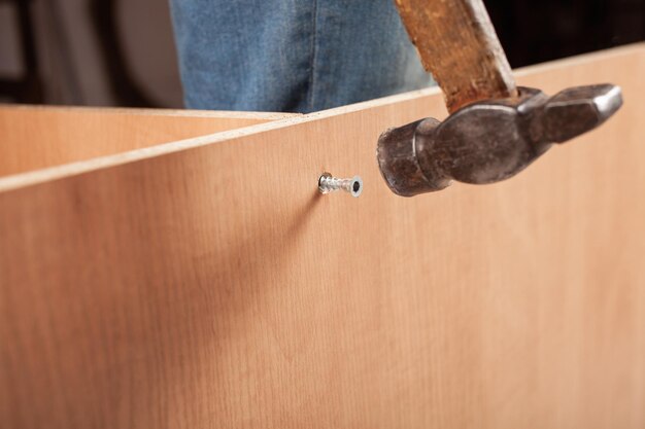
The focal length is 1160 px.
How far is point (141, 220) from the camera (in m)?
0.464
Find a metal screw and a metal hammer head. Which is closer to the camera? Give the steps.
Metal screw: at (340, 184), depth: about 53.5 cm
Metal hammer head: at (489, 138), depth: about 48.3 cm
Compare the depths: 48.3 < 53.5
Closer to the camera: metal hammer head
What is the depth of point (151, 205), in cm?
46.7
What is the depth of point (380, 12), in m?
0.705
